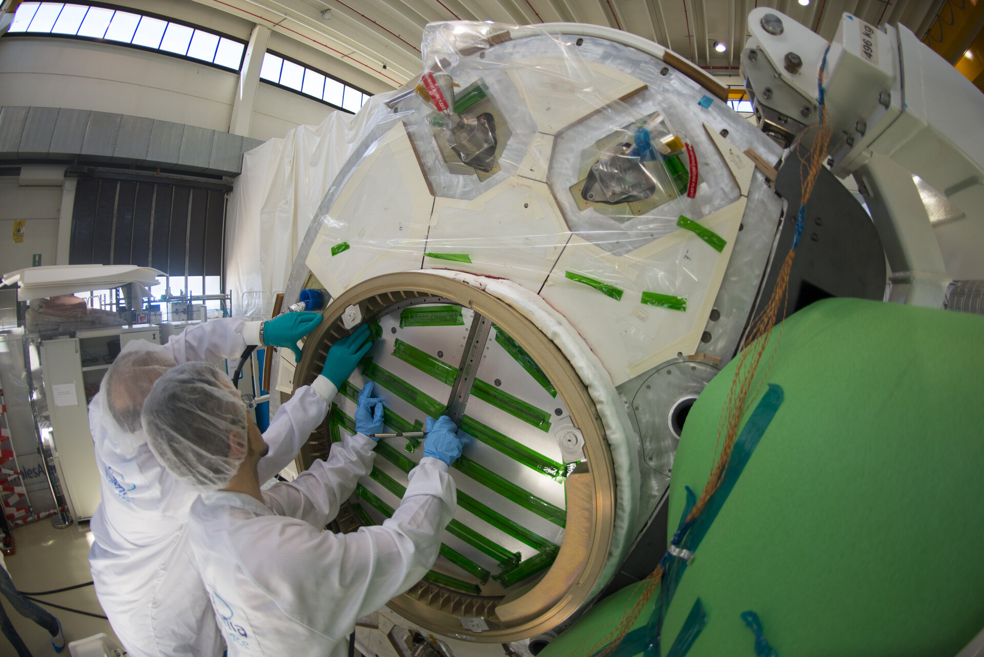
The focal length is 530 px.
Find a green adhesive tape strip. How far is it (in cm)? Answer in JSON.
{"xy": [466, 421], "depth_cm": 130.2}
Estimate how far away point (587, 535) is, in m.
1.042
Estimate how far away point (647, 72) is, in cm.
115.2
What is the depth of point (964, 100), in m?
0.887
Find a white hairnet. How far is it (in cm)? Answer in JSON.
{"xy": [197, 424], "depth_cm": 114.8}
